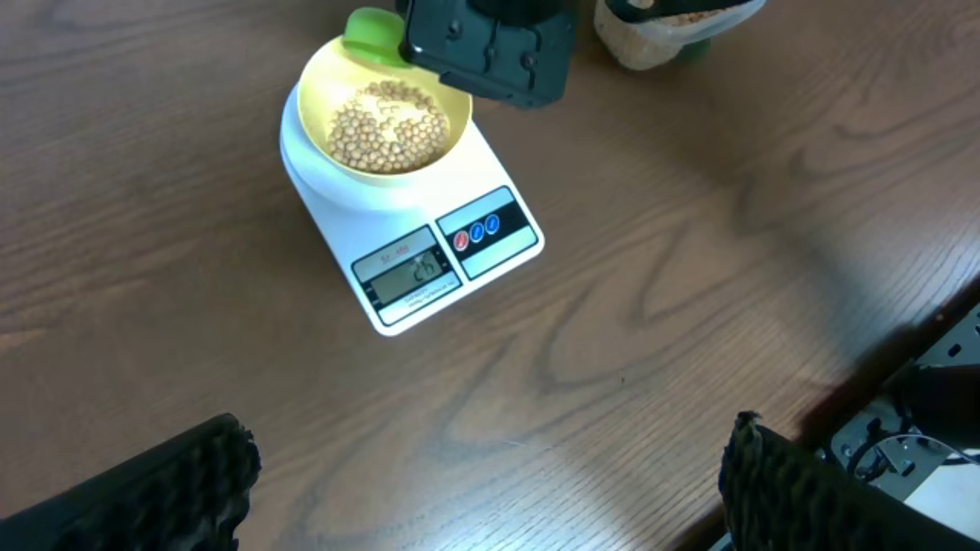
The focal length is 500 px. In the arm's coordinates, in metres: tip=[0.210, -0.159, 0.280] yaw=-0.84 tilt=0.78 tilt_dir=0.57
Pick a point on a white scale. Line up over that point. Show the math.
White scale: at (431, 238)
Spot straight below the gripper: (433, 439)
Offset right in the picture: about -0.008 m
Offset up in the picture: about 0.148 m
Picture right, in the arm's axes = (cos(yaw), sin(yaw)) = (cos(-0.84), sin(-0.84)) = (0.667, -0.745)
Picture up, in the arm's axes = (-sin(yaw), cos(yaw)) = (0.745, 0.667)
Move = offset right * picture right + offset up * picture up = -0.008 * (0.667, -0.745) + 0.148 * (0.745, 0.667) = (0.105, 0.105) m
Goal = tip + move = (0.210, -0.159) + (0.105, 0.105) = (0.315, -0.054) m
Length of the move = sqrt(0.105^2 + 0.105^2) = 0.148 m
Lined up before moving (within 0.02 m)? 0.148 >= 0.02, so no
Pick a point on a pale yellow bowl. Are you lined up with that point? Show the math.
Pale yellow bowl: at (339, 74)
Spot straight below the gripper: (433, 439)
Offset right in the picture: about -0.082 m
Offset up in the picture: about 0.255 m
Picture right, in the arm's axes = (cos(yaw), sin(yaw)) = (cos(-0.84), sin(-0.84)) = (0.667, -0.745)
Picture up, in the arm's axes = (-sin(yaw), cos(yaw)) = (0.745, 0.667)
Move = offset right * picture right + offset up * picture up = -0.082 * (0.667, -0.745) + 0.255 * (0.745, 0.667) = (0.135, 0.231) m
Goal = tip + move = (0.210, -0.159) + (0.135, 0.231) = (0.345, 0.072) m
Length of the move = sqrt(0.135^2 + 0.231^2) = 0.268 m
Lined up (within 0.02 m)? 0.268 >= 0.02, so no
